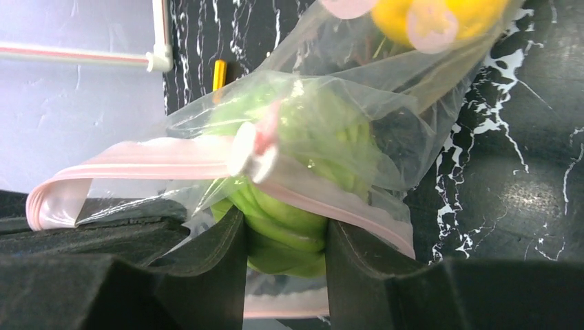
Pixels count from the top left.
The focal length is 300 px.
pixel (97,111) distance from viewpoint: 593 millimeters.
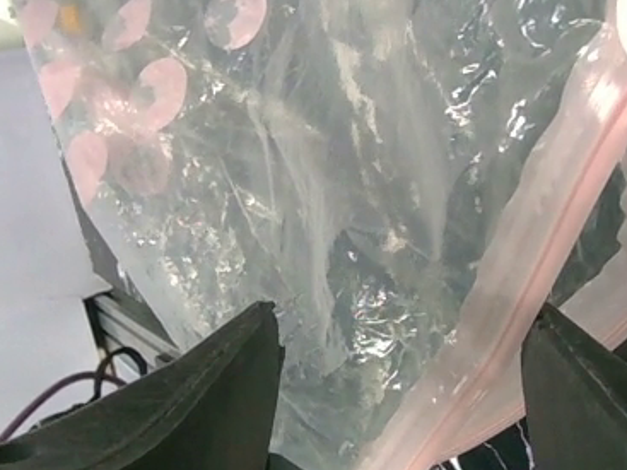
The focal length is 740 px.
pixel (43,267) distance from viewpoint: 851 millimeters.
